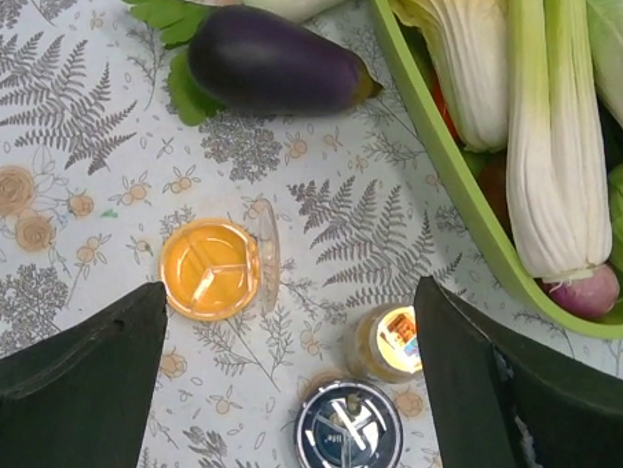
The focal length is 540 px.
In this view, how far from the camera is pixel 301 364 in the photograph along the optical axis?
15.47 inches

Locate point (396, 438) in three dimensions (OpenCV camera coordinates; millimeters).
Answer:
(57, 138, 369)

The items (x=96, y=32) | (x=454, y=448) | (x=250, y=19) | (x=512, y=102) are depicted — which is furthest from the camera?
(x=96, y=32)

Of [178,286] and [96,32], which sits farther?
[96,32]

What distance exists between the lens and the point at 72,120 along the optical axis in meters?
0.42

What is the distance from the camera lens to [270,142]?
17.03 inches

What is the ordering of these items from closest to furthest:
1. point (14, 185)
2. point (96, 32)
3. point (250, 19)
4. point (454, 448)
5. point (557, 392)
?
point (557, 392), point (454, 448), point (250, 19), point (14, 185), point (96, 32)

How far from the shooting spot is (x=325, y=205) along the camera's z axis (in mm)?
424

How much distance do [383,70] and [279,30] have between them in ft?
0.37

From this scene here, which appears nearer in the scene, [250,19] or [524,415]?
[524,415]

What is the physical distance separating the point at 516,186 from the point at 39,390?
30.4 centimetres

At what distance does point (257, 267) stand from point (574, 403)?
1.095 ft

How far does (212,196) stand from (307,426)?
7.18 inches

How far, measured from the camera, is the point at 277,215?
0.42 m

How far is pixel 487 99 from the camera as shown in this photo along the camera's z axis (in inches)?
14.00

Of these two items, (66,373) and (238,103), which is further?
(238,103)

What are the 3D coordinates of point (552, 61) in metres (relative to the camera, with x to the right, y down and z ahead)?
(0.145, -0.104, 0.327)

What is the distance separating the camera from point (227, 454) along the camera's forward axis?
37.3 cm

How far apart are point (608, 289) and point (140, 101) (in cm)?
36.9

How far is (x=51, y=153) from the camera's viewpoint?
414 mm

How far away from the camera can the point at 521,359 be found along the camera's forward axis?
9.1cm

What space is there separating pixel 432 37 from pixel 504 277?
176 millimetres

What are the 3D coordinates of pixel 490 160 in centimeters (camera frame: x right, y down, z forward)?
(13.0, -5.4, 39.5)
